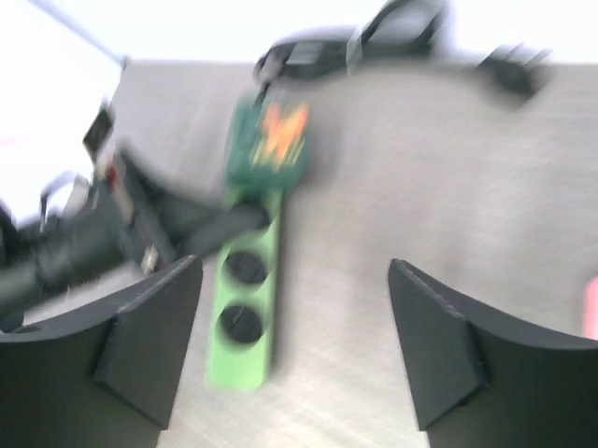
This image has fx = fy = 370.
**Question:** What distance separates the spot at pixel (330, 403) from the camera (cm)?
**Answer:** 27.5

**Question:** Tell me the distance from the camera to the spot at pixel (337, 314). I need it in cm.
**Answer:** 29.1

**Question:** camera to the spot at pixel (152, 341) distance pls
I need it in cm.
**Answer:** 10.3

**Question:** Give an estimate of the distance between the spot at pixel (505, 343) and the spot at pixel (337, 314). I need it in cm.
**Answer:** 23.0

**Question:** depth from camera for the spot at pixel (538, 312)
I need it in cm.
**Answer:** 22.7

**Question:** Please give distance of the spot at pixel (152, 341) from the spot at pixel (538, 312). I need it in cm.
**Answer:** 22.8

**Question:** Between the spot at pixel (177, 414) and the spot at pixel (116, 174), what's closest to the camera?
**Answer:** spot at pixel (116, 174)

